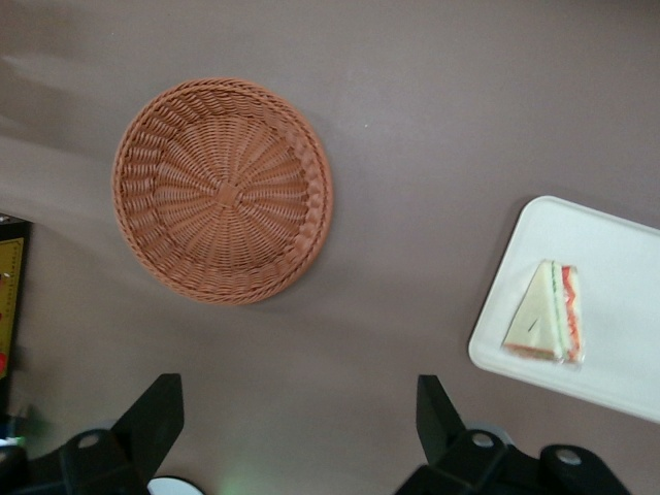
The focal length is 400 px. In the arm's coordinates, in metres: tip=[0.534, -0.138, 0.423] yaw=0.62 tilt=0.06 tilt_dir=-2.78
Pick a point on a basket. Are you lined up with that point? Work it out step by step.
Basket: at (223, 183)
Going straight down, the gripper lands at: (338, 244)
Error right in the image ≈ -0.161 m
Error up in the image ≈ 0.091 m
Image right, in the arm's axes = (cos(yaw), sin(yaw)) = (cos(0.62), sin(0.62)) = (0.814, 0.581)
Image up, in the arm's axes = (-sin(yaw), cos(yaw)) = (-0.581, 0.814)
Move = error right × image right + error up × image up = -0.161 × (0.814, 0.581) + 0.091 × (-0.581, 0.814) = (-0.184, -0.019) m
New position = tip + move = (0.534, -0.138) + (-0.184, -0.019) = (0.350, -0.157) m
Distance to move = √((-0.184)² + (-0.019)²) = 0.185 m
Lined up (within 0.02 m)? 0.185 ≥ 0.02, so no
